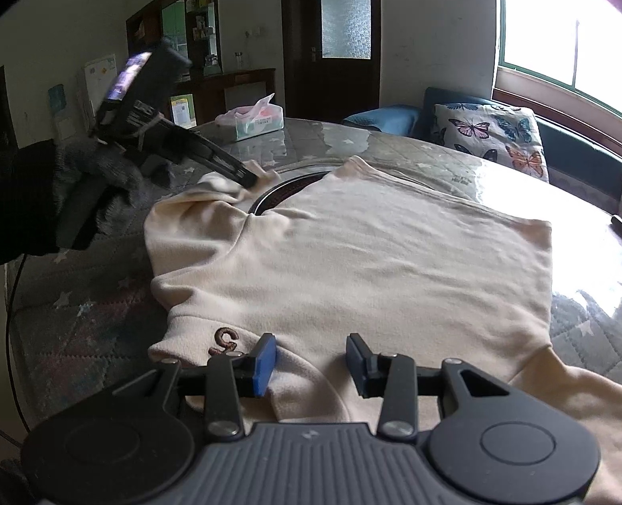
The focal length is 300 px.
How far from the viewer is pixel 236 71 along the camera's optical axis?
7.504ft

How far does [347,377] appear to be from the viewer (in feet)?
0.48

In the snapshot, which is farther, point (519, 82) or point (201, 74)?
point (201, 74)

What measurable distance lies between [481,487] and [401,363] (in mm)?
55

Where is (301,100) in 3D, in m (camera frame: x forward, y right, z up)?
(2.429, -0.085, 1.387)

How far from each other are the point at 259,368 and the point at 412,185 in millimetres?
331

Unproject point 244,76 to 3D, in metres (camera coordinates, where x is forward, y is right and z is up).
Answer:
(2.109, -0.549, 1.478)

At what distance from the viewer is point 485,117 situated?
1261 mm

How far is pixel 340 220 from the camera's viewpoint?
29.5 cm

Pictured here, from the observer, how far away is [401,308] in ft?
0.64

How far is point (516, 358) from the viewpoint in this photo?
0.14 m

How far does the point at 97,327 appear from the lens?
0.600ft

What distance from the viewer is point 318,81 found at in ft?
7.48

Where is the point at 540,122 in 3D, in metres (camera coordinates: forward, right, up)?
(1.199, 1.324, 0.786)

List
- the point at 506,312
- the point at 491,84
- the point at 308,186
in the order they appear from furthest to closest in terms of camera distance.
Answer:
1. the point at 491,84
2. the point at 308,186
3. the point at 506,312

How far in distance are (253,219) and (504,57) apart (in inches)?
106.86

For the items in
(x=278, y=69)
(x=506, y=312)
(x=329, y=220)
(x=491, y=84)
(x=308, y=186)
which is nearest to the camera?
(x=506, y=312)

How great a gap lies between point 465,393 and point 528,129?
67.70 inches

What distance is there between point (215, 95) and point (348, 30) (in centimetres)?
150.4

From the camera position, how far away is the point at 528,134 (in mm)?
1157

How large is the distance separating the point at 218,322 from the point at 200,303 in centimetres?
2.2

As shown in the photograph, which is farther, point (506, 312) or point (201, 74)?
point (201, 74)
